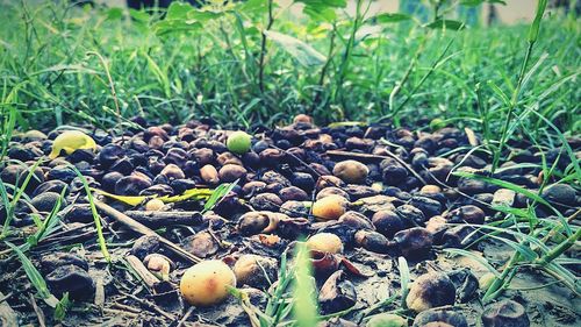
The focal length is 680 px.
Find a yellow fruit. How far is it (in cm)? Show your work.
Location: (207, 283)
Endpoints: (181, 293), (232, 272)
Size in pixels = sqrt((232 - 181)^2 + (293 - 272)^2) = 55 px
Actual size ≈ 1.9 cm
Depth = focal length * actual size / size in pixels = 680 * 1.9 / 55 = 23.5 cm
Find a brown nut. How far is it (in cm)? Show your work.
Location: (430, 292)
Endpoints: (406, 300), (453, 284)
Size in pixels = sqrt((453 - 406)^2 + (300 - 284)^2) = 50 px
Actual size ≈ 1.7 cm
Depth = focal length * actual size / size in pixels = 680 * 1.7 / 50 = 23.1 cm
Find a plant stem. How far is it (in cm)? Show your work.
Location: (323, 72)
Endpoints: (311, 113), (334, 26)
Size in pixels = sqrt((334 - 311)^2 + (113 - 26)^2) = 90 px
Actual size ≈ 5.7 cm
Depth = focal length * actual size / size in pixels = 680 * 5.7 / 90 = 43.1 cm
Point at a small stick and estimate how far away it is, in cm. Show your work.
Location: (145, 230)
Endpoints: (95, 203), (200, 261)
Size in pixels = sqrt((200 - 95)^2 + (261 - 203)^2) = 120 px
Actual size ≈ 4.8 cm
Depth = focal length * actual size / size in pixels = 680 * 4.8 / 120 = 27.2 cm
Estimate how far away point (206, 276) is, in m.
0.23
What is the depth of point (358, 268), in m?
0.26
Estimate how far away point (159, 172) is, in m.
0.32
